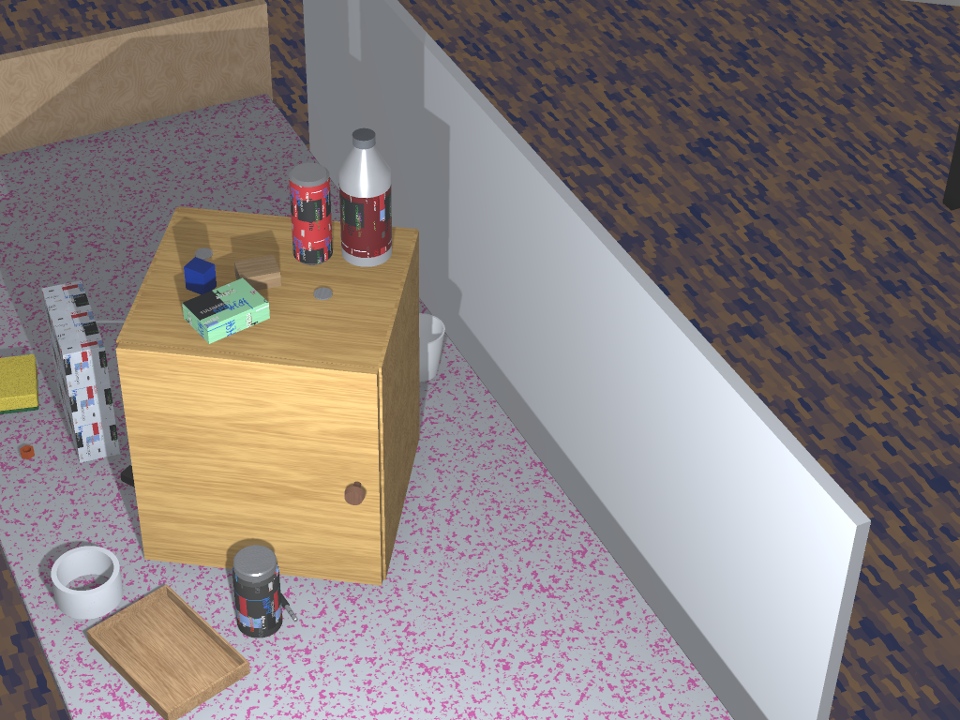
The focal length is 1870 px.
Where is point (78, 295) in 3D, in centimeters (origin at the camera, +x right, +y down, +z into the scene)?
(-58.5, -9.4, 272.3)

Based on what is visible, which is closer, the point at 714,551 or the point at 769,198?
the point at 714,551

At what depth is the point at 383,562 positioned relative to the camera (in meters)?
2.560

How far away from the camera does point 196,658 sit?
96.95 inches

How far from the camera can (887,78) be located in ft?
16.281

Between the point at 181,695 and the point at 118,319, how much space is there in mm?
803

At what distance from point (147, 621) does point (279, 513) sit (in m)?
0.230

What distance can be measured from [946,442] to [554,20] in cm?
187.8

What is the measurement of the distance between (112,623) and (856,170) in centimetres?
269.0

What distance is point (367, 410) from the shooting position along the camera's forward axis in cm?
236.6

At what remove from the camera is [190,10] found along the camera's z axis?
16.961ft

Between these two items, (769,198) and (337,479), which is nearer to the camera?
(337,479)

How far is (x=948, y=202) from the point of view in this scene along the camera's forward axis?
14.743ft

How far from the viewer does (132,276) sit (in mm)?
3101

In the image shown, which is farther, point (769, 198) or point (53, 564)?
point (769, 198)

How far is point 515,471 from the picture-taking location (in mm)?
2755

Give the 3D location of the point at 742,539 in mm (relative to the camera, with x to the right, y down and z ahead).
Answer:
(343, 235, 2445)
